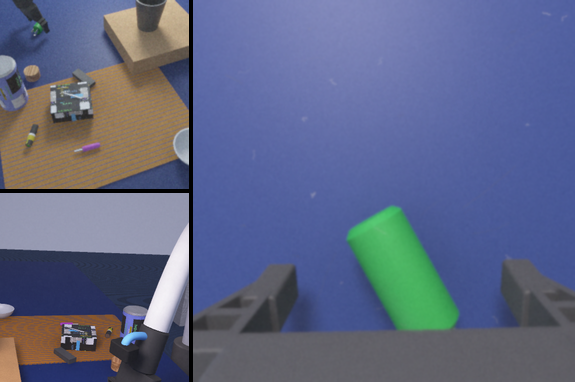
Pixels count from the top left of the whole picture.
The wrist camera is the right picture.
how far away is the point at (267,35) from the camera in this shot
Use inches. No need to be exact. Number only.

6

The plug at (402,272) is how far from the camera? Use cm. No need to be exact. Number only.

11

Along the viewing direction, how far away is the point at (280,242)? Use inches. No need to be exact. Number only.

6

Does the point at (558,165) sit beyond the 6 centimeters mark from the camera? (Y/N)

Y

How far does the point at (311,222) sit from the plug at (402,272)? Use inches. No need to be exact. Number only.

2

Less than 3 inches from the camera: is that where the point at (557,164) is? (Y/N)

N

